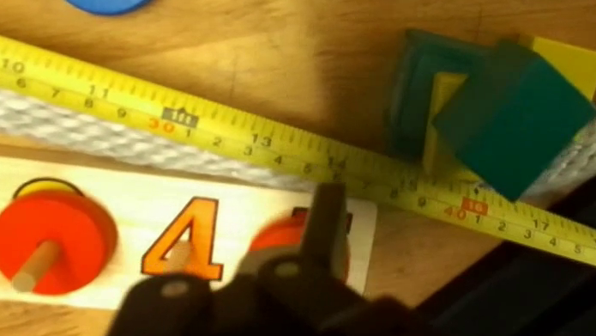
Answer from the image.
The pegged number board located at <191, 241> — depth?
About 23.3 cm from the camera.
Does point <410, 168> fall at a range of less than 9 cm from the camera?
no
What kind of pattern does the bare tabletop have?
It has a light brown wood grain.
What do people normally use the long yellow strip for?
It is a tape measure, used for measuring lengths.
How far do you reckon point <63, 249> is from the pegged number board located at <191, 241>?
Looks like 4.0 cm.
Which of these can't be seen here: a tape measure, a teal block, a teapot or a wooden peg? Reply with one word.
Teapot
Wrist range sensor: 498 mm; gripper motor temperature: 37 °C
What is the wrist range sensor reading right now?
The wrist range sensor reads 498 mm.
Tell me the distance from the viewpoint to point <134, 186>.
Around 22.7 cm.
